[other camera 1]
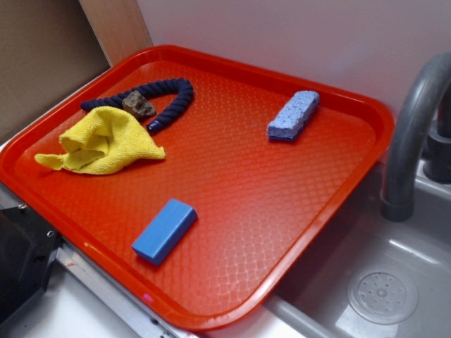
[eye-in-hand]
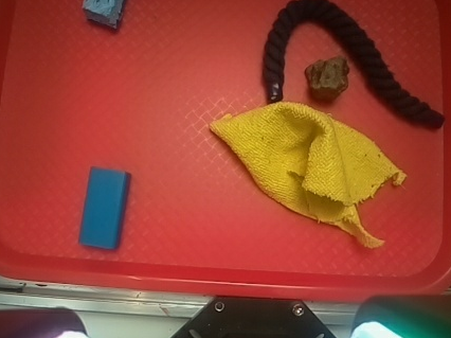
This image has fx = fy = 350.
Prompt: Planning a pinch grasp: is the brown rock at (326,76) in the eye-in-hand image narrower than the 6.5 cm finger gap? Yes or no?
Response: Yes.

